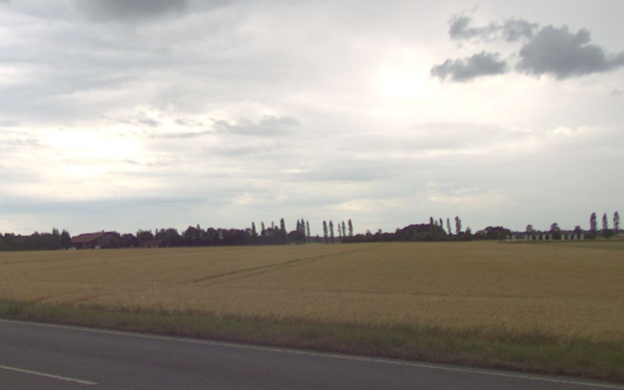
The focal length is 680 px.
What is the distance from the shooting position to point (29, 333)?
496 inches

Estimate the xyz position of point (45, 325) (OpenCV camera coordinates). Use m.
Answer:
(-5.81, 2.77, 13.96)

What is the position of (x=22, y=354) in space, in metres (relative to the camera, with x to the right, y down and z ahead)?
(-4.46, 2.39, 9.78)

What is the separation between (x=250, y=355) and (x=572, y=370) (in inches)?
166

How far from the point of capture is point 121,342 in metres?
11.2

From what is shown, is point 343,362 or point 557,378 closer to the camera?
point 557,378

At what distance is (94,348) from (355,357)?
4223mm

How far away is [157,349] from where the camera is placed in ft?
34.5

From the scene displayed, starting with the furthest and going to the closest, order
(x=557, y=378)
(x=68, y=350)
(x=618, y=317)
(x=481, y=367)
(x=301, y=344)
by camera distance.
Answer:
(x=618, y=317), (x=301, y=344), (x=68, y=350), (x=481, y=367), (x=557, y=378)

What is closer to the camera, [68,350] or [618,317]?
[68,350]

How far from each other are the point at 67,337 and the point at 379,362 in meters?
5.96

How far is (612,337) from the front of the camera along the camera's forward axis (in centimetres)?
1224

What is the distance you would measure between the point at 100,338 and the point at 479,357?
21.3ft

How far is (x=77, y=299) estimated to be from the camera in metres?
21.6

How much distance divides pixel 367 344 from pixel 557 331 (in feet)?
13.0

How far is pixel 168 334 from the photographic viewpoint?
492 inches

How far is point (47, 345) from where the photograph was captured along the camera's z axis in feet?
35.0

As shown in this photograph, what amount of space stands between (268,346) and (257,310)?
5.86 metres

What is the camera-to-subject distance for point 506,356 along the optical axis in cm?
965

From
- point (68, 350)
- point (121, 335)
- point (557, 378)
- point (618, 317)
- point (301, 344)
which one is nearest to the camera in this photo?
point (557, 378)

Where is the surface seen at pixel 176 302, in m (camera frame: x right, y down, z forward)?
(-3.99, 3.05, 19.56)

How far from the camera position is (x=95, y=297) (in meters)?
22.7

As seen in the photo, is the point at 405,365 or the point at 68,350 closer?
the point at 405,365
